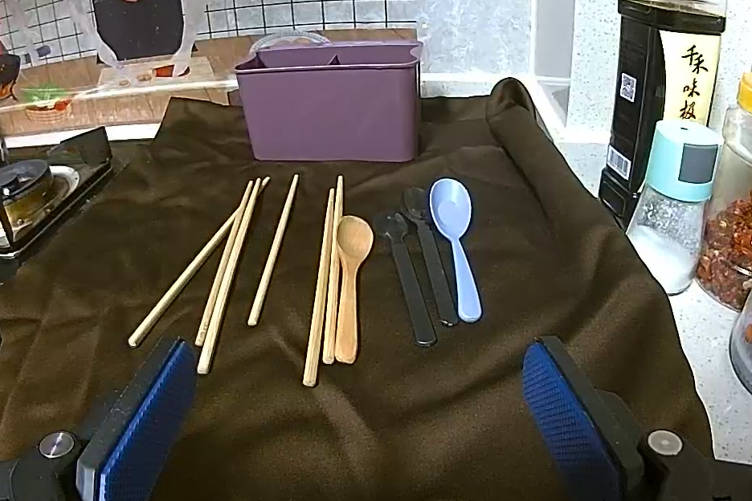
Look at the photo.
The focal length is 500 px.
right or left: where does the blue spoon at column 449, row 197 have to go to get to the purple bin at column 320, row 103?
left
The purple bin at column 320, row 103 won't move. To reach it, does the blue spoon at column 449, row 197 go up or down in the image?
up
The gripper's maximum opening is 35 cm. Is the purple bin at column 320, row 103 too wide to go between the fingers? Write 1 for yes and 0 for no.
0
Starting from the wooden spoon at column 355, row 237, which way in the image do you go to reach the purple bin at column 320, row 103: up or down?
up
